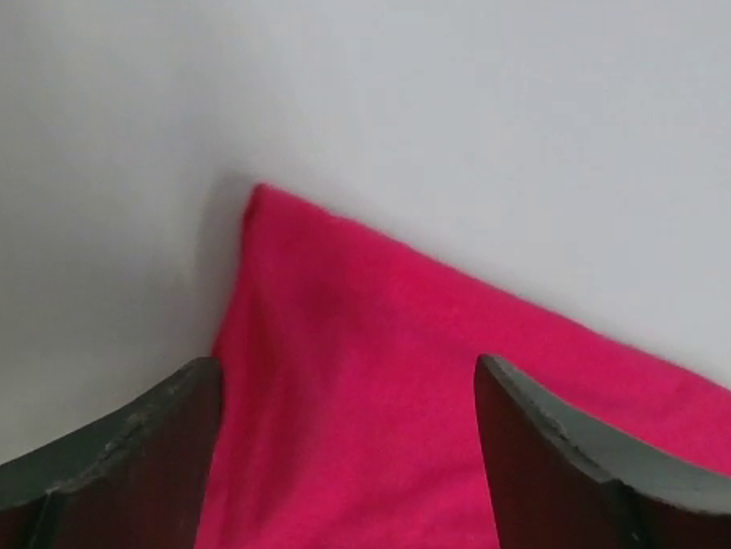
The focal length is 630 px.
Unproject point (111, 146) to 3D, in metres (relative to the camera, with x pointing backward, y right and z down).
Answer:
(-0.147, -0.060, -0.031)

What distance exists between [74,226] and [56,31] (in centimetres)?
4.4

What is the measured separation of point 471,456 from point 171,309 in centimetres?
11.3

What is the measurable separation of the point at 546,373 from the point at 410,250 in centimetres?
8.3

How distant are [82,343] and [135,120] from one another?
55 mm

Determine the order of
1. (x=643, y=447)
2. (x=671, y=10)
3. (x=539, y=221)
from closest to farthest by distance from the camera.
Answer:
(x=643, y=447)
(x=539, y=221)
(x=671, y=10)

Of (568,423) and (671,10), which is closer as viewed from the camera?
(568,423)

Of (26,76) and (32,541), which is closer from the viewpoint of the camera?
(32,541)

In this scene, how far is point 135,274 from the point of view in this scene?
152 millimetres

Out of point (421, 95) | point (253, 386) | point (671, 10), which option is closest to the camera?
point (253, 386)

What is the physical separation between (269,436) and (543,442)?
0.084 m

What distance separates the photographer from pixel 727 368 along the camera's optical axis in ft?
1.036

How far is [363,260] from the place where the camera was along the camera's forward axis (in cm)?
17.6

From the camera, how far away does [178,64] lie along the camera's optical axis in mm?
155

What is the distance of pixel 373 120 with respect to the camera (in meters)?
0.187

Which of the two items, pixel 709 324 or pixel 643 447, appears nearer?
pixel 643 447

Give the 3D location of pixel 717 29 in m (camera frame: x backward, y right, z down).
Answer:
(-0.290, 0.161, -0.112)

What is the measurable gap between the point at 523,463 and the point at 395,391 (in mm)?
77

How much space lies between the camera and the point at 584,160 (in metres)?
0.243

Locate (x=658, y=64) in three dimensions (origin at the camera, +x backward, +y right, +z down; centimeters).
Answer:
(-26.6, 12.3, -8.9)

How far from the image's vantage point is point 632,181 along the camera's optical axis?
261 millimetres

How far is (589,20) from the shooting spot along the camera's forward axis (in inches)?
9.47

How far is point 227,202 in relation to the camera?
164mm
